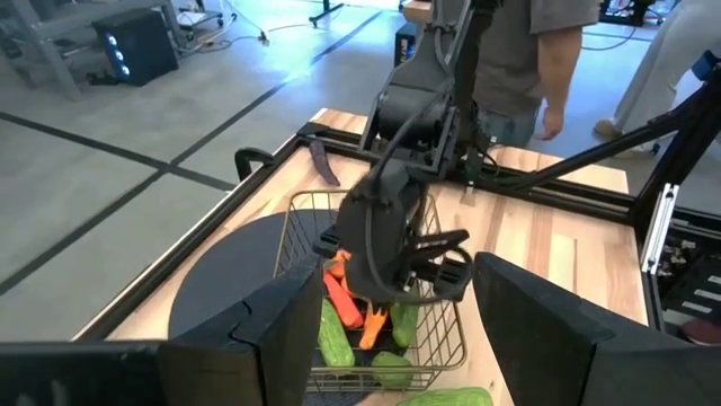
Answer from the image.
Is 20 cm more than the distance from the fingertips to the carrot seen at column 352, row 317? Answer yes or no. -> no
Wrist camera view: which way, up or down, to aim the gripper at the basket seen at column 434, row 353? -> Down, in the image.
lateral delta fingertips to the basket seen at column 434, row 353 -> About 8.6 cm to the right.
Would the hand remain short of the basket seen at column 434, row 353 following a 47 cm forward move along its axis? Answer yes or no. -> no
